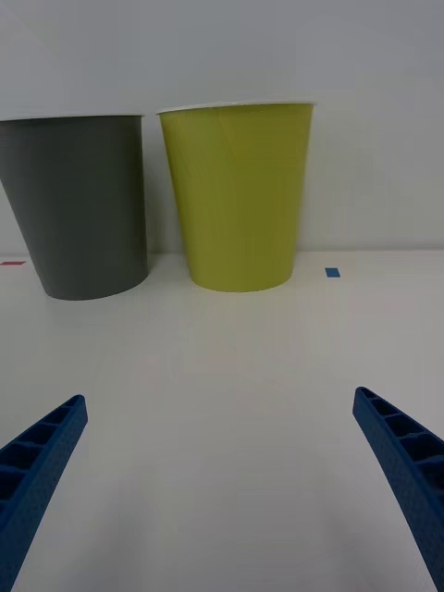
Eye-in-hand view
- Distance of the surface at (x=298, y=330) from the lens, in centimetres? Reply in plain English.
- Seen from the camera, the surface at (x=298, y=330) lies at a depth of 40.0 cm.
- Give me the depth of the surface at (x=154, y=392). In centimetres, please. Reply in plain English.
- The depth of the surface at (x=154, y=392) is 31.7 cm.
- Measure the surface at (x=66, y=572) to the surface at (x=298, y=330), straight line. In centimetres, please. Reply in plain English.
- The Euclidean distance from the surface at (x=66, y=572) to the surface at (x=298, y=330) measures 29.0 cm.
